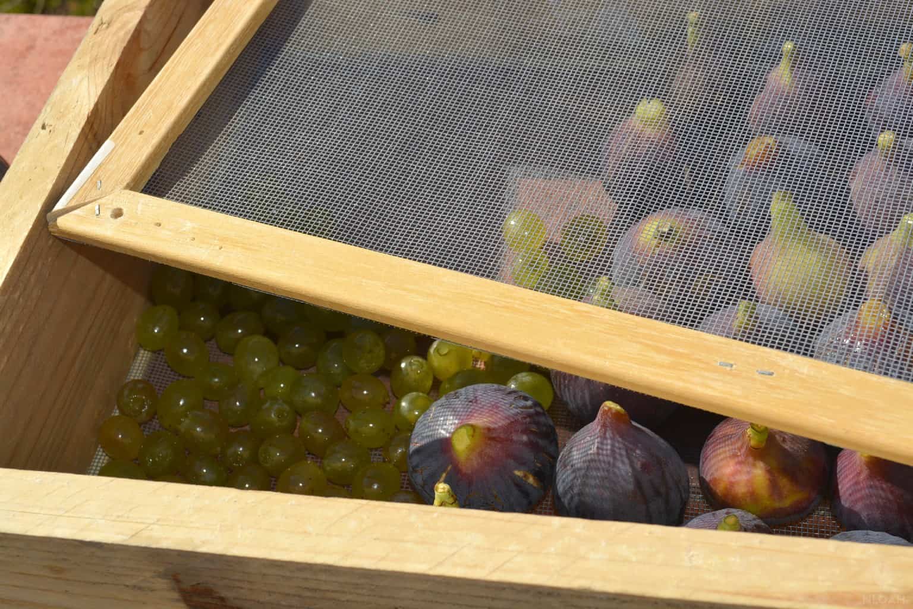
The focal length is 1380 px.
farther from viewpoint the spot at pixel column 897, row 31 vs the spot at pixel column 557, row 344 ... spot at pixel column 897, row 31
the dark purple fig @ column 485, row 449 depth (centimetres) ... 46.5
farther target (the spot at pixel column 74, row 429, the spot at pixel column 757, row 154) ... spot at pixel column 74, row 429
